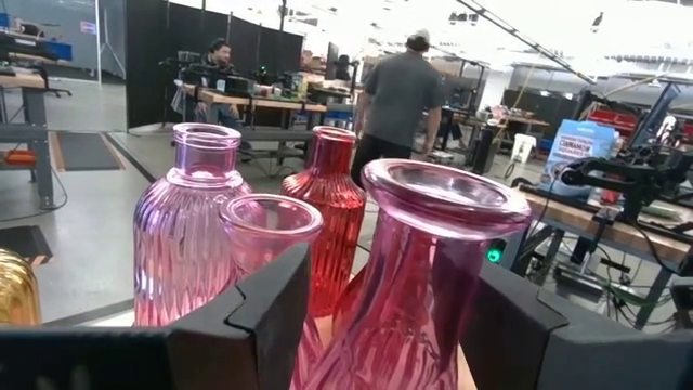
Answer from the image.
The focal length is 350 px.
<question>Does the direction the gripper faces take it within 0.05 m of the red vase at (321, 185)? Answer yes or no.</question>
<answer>Yes.</answer>
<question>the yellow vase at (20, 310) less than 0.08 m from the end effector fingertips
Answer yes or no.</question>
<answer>No.</answer>
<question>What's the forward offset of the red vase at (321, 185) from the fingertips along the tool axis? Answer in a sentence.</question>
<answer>The gripper's remaining advance to be level with the red vase at (321, 185) is 0.119 m.</answer>
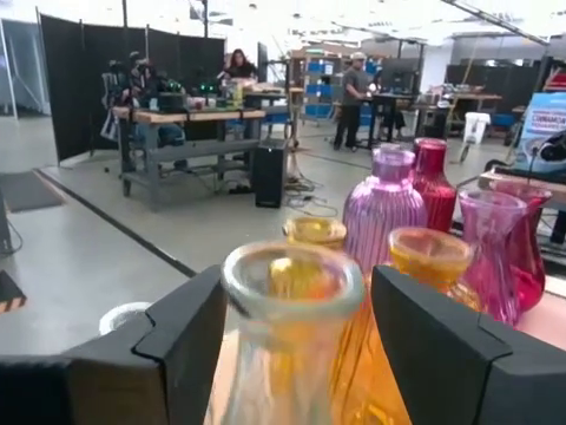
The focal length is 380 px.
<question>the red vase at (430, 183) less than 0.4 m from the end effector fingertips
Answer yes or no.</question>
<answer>Yes.</answer>
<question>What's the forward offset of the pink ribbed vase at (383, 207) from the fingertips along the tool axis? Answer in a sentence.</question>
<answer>The gripper's remaining advance to be level with the pink ribbed vase at (383, 207) is 0.154 m.</answer>
